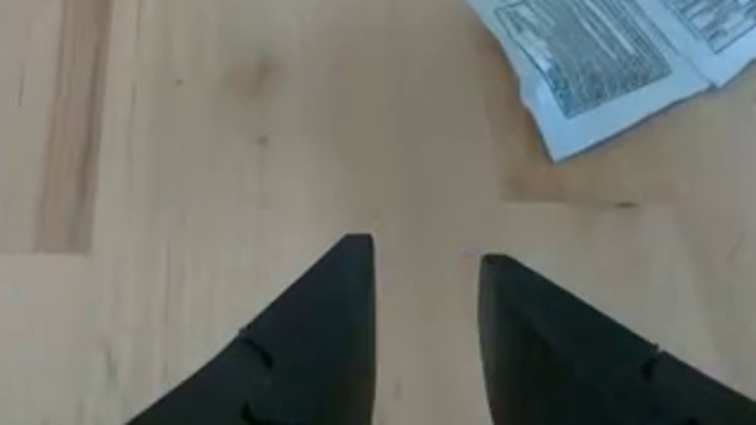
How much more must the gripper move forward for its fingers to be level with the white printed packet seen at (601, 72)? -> 90 mm
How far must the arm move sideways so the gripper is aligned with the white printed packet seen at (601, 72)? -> 51 mm to the right
